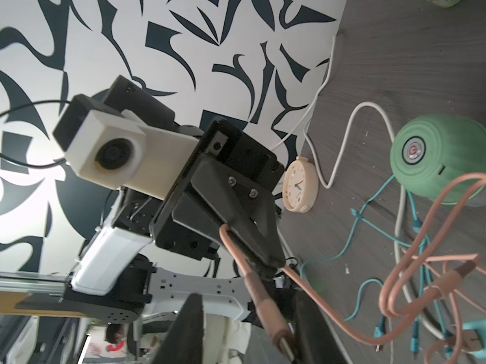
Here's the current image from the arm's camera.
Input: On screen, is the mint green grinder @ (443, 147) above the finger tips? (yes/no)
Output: yes
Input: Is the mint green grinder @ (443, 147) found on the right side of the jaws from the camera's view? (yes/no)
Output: yes
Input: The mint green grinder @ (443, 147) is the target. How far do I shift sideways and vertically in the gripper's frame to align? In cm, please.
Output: right: 17.2, then down: 2.5
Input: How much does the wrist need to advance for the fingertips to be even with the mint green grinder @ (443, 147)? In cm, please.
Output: 17.1
